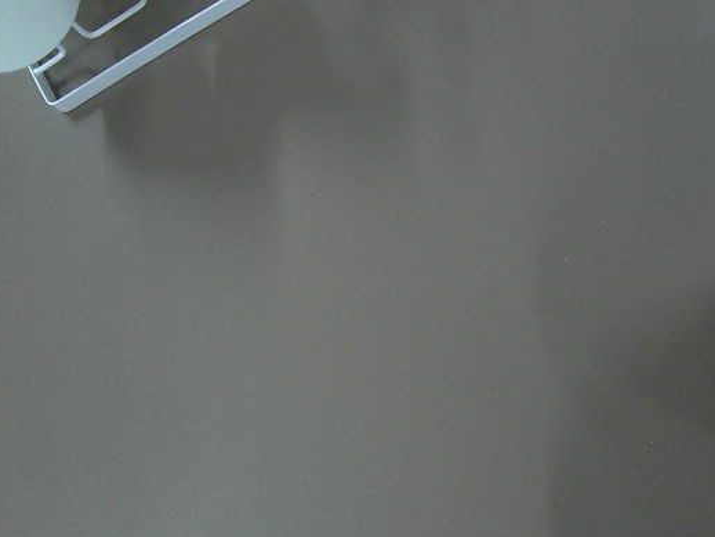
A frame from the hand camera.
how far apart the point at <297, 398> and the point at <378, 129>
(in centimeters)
about 16.8 centimetres

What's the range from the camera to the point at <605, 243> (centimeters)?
about 36.4 centimetres

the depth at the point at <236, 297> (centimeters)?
about 39.1 centimetres

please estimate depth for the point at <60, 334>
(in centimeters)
about 40.4 centimetres

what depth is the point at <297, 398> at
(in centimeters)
about 38.0 centimetres

